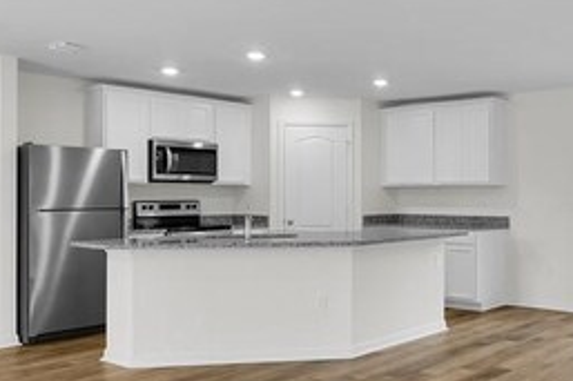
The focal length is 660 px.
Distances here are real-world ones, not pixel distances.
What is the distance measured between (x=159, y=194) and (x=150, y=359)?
2.75 m

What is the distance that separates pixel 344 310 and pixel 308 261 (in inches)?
18.1

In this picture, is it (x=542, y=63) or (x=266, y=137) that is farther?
(x=266, y=137)

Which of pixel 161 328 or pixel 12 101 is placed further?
pixel 12 101

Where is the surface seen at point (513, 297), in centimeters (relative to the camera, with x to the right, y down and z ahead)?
(252, 120, 694)

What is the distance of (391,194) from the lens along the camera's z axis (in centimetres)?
826

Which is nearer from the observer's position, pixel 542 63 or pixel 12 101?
pixel 542 63

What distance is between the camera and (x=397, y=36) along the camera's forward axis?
15.4ft

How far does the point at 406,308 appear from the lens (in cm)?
550

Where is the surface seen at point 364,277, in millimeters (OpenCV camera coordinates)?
(631, 682, 5151)

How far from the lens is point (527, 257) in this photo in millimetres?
6805

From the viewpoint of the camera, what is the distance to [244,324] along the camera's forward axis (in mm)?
5103

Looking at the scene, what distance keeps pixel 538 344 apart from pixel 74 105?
16.3 ft

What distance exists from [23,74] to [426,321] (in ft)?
14.1

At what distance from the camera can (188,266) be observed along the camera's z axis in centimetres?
512

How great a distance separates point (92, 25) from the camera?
4.88 metres

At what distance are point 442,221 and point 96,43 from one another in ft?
13.7

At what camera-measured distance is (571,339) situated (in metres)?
5.18

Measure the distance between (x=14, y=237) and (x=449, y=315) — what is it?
3949mm

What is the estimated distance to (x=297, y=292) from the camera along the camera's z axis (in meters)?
5.08

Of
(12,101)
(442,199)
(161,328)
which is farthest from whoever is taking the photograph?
(442,199)

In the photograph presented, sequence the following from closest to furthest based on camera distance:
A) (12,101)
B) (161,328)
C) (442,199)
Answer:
1. (161,328)
2. (12,101)
3. (442,199)

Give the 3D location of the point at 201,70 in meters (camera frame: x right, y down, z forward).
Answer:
(-0.69, -1.09, 6.35)
